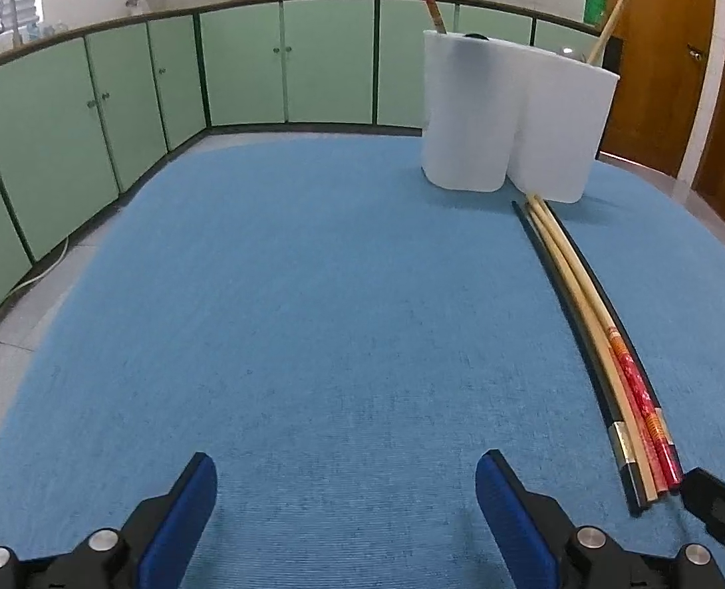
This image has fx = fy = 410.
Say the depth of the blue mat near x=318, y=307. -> Somewhere near 0.203m.
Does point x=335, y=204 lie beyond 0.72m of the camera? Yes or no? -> no
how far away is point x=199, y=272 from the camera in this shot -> Close to 0.225m.
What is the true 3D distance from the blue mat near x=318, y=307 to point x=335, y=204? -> approx 0.112m
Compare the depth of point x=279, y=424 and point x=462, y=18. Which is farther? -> Point x=462, y=18 is further away.
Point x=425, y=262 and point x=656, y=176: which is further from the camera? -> I'd go with point x=656, y=176.
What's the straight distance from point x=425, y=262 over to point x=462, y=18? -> ~1.884m
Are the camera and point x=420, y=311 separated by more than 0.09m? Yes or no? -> yes
